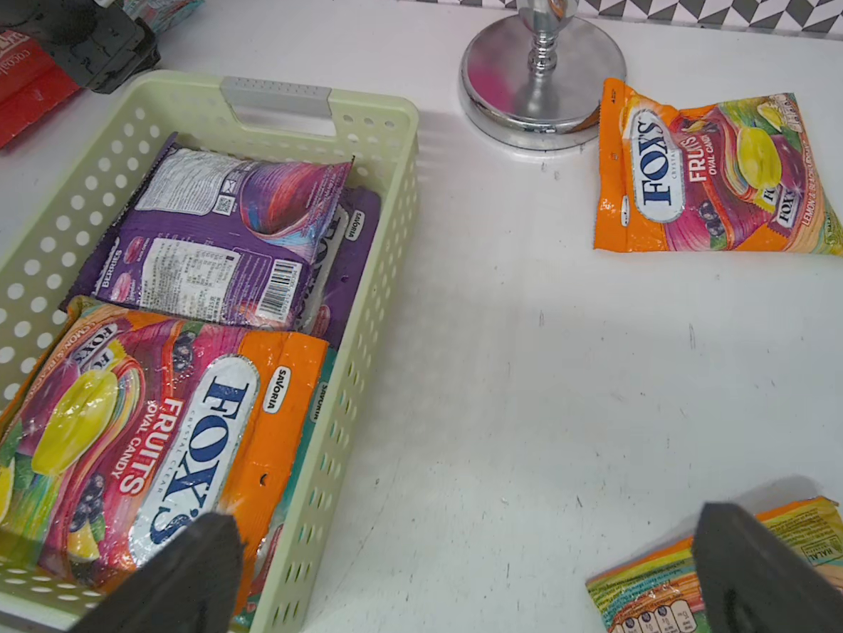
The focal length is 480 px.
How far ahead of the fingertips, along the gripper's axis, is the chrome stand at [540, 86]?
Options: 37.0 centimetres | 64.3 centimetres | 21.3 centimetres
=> 37.0 centimetres
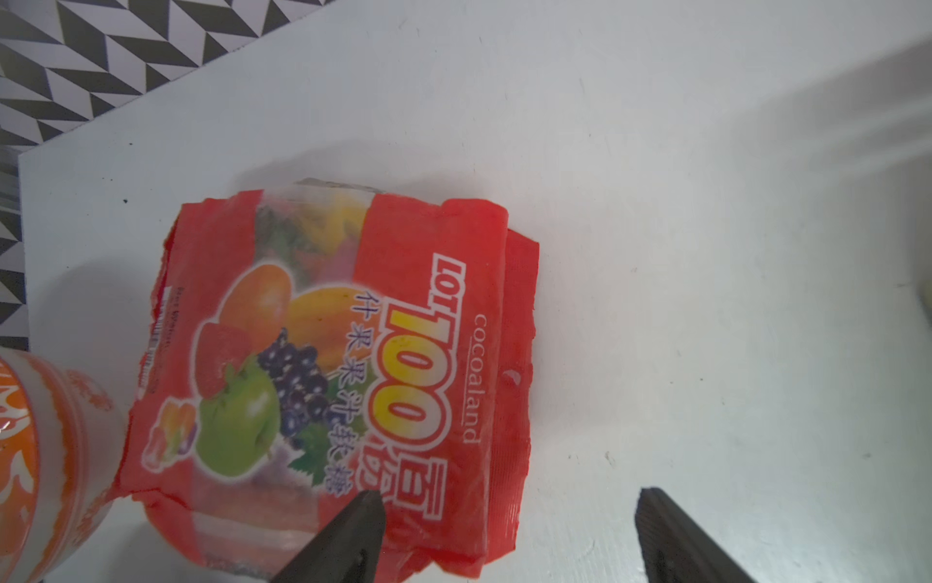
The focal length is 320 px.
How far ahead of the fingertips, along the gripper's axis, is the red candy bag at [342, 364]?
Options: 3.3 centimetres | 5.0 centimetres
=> 3.3 centimetres
